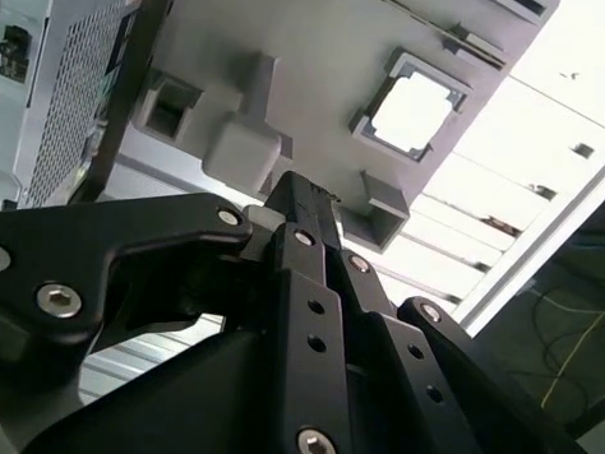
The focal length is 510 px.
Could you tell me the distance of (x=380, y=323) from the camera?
0.101 metres

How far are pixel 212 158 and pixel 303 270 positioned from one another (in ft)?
0.421

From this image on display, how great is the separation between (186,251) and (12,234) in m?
0.034

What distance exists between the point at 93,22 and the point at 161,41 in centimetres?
10.7

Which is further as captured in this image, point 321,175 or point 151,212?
point 321,175

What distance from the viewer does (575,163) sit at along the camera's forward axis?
0.389m

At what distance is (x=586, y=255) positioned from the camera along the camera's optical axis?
4.564 ft

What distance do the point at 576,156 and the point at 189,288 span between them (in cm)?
36.6

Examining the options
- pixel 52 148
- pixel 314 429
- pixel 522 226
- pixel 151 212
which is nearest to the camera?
pixel 314 429

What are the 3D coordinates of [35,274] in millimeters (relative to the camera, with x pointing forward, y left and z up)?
(70, 39, -7)

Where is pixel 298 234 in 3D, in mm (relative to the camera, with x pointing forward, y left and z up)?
(125, 1, -2)

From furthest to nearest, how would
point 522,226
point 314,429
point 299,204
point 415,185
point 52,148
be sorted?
point 522,226
point 415,185
point 52,148
point 299,204
point 314,429

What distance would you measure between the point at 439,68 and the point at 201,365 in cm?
31.1

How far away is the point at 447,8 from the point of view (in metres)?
0.322

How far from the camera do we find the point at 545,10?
305 mm

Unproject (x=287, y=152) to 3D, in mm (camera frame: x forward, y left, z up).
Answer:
(341, 10, 50)

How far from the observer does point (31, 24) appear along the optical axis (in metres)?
0.168

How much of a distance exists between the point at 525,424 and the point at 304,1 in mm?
288

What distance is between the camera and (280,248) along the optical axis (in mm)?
112

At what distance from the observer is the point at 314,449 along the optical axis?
0.210 feet

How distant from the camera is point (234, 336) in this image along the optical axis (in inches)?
3.43

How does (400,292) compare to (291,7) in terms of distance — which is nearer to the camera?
(291,7)

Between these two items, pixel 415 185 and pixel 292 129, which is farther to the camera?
pixel 415 185
